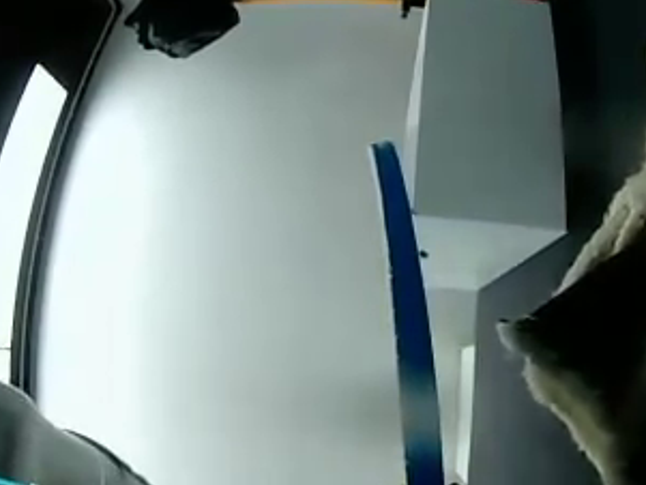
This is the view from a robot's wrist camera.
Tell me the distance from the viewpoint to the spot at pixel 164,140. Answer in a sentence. In camera coordinates, the spot at pixel 164,140 has a depth of 191cm.
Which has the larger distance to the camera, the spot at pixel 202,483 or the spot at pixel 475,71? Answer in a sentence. Between the spot at pixel 475,71 and the spot at pixel 202,483, the one that lies farther from the camera is the spot at pixel 202,483.
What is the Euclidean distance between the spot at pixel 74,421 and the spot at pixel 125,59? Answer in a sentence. The distance of the spot at pixel 74,421 from the spot at pixel 125,59 is about 176cm.
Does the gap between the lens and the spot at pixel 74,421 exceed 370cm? No
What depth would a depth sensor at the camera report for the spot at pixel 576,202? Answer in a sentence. In this image, the depth of the spot at pixel 576,202 is roughly 35cm.
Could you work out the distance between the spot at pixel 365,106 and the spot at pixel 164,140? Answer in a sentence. A string stretched from the spot at pixel 365,106 to the spot at pixel 164,140 would measure 88cm.
